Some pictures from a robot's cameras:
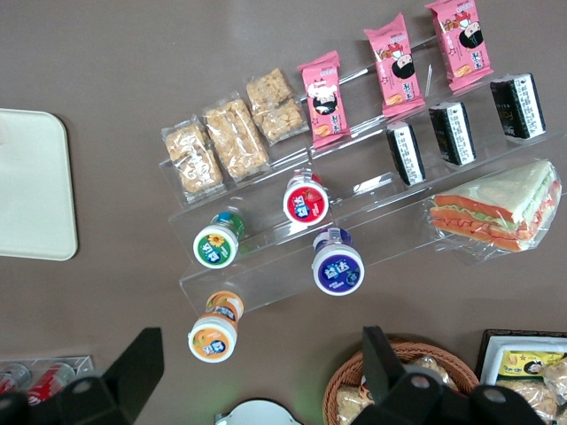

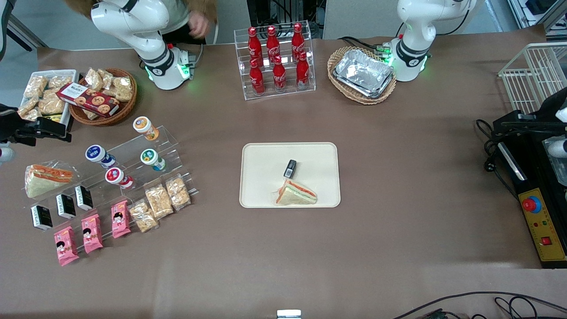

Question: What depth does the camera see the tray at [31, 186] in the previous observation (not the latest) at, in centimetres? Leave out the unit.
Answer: 60.0

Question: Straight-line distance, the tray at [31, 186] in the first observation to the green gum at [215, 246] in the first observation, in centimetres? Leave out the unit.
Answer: 41.1

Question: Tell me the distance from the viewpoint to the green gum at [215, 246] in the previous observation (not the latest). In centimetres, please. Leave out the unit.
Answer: 43.2

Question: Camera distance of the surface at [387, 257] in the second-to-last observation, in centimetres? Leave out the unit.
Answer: 58.0

